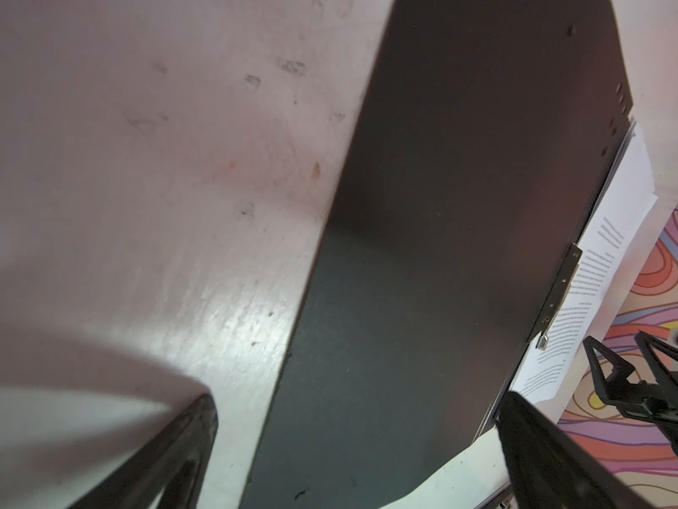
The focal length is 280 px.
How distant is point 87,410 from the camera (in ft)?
0.25

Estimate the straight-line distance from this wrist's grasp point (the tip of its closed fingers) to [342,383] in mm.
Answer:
33

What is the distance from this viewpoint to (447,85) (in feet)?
0.33

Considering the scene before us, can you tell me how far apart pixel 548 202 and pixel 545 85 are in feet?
0.25

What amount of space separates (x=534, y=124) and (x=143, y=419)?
0.643 feet

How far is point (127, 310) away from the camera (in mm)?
72

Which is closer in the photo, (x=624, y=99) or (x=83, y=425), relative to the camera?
(x=83, y=425)

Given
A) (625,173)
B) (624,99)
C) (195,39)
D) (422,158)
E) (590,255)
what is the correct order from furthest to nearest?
(590,255) → (625,173) → (624,99) → (422,158) → (195,39)

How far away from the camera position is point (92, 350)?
0.234ft

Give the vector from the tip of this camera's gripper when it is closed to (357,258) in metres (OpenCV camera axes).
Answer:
(0.003, -0.048, 0.012)

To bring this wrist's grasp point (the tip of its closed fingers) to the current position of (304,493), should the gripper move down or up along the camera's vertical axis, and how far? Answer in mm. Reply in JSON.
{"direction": "down", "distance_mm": 60}

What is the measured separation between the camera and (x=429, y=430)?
205 millimetres

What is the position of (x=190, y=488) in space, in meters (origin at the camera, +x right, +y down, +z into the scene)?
(-0.042, 0.062, 0.084)

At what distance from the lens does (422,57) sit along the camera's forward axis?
9.0 cm

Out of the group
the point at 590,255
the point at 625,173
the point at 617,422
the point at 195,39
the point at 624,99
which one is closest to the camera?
the point at 195,39

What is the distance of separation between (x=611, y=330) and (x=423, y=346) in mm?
778

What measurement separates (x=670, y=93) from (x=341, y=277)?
40.4cm

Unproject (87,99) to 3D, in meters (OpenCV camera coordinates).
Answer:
(-0.048, -0.028, 0.057)

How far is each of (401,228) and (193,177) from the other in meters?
0.07

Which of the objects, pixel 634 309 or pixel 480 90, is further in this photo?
pixel 634 309

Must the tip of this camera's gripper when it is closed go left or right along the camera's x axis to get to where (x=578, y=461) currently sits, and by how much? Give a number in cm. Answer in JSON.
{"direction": "right", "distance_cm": 5.0}

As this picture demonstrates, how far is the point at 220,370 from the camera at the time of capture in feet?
0.30

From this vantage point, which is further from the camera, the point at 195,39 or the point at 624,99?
the point at 624,99

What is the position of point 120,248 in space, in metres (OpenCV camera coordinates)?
(-0.049, -0.001, 0.067)

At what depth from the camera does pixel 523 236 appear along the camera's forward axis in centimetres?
17.8

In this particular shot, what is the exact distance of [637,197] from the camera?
0.32m
